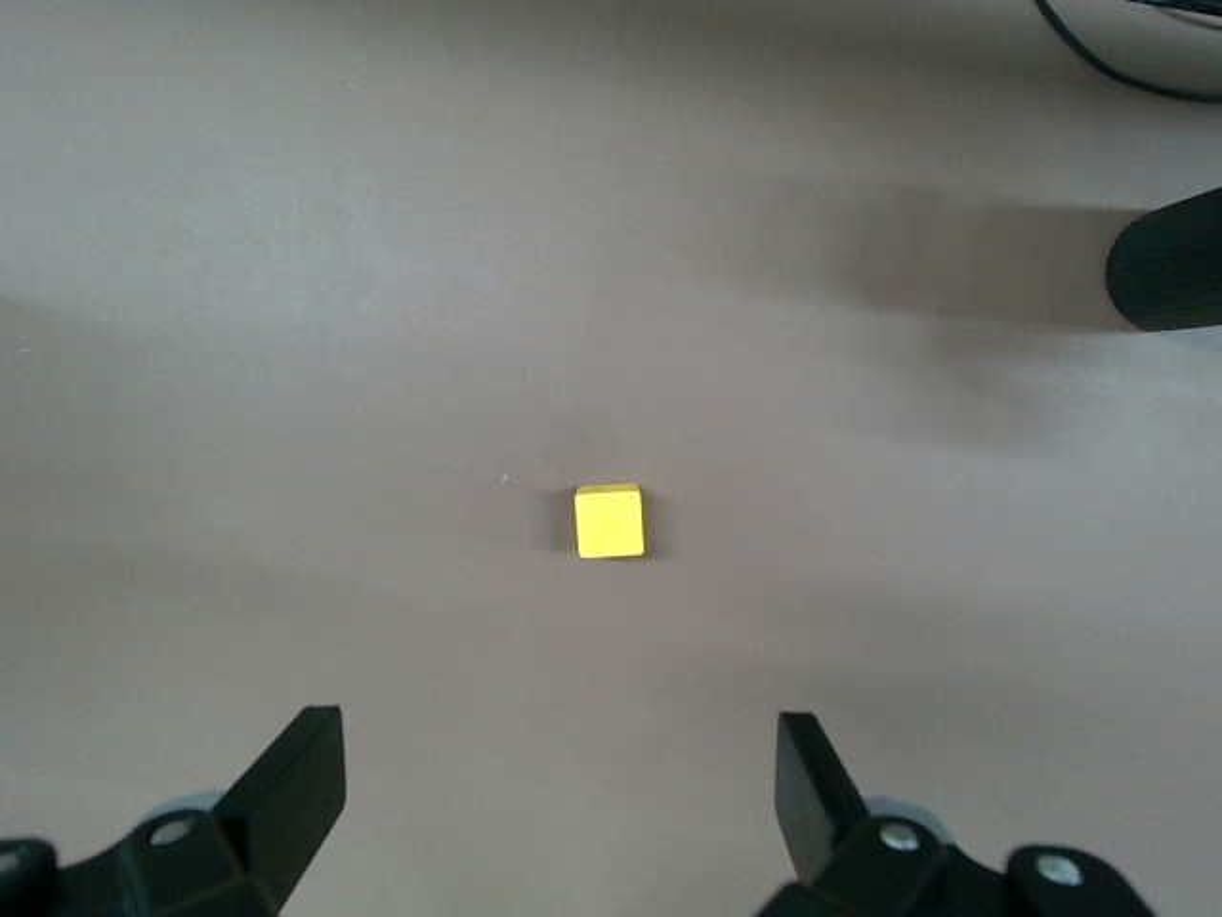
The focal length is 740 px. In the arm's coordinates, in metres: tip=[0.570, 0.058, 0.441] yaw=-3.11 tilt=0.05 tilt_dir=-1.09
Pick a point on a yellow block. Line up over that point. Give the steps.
Yellow block: at (608, 507)
Going straight down, the gripper lands at: (608, 504)
Error right in the picture ≈ 0.000 m
Error up in the picture ≈ -0.003 m
Picture right, in the arm's axes = (cos(yaw), sin(yaw)) = (cos(-3.11), sin(-3.11)) = (-1.000, -0.032)
Picture up, in the arm's axes = (-sin(yaw), cos(yaw)) = (0.032, -1.000)
Move = error right × picture right + error up × picture up = 0.000 × (-1.000, -0.032) + (-0.003) × (0.032, -1.000) = (0.000, 0.003) m
New position = tip + move = (0.570, 0.058) + (0.000, 0.003) = (0.570, 0.061) m
Distance to move = √(0.000² + 0.003²) = 0.003 m
Already lined up (within 0.02 m)? 0.003 < 0.02, so yes
